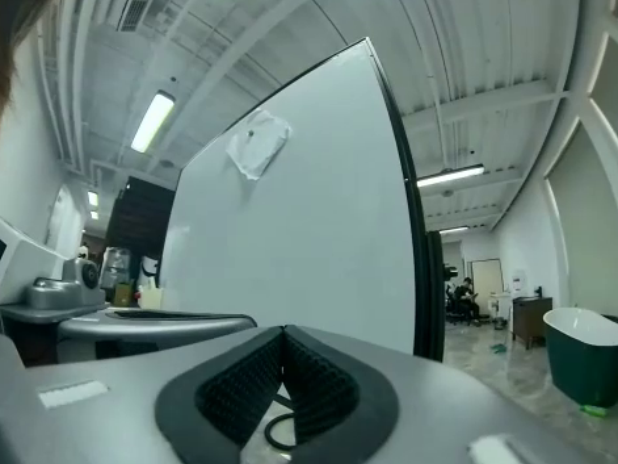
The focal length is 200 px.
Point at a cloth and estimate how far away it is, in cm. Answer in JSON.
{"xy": [257, 145], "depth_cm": 55.7}
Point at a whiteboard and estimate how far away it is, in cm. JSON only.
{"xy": [299, 229], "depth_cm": 39.1}
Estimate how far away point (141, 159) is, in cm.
258.8
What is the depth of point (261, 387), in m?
0.084
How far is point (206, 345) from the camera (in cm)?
8.0
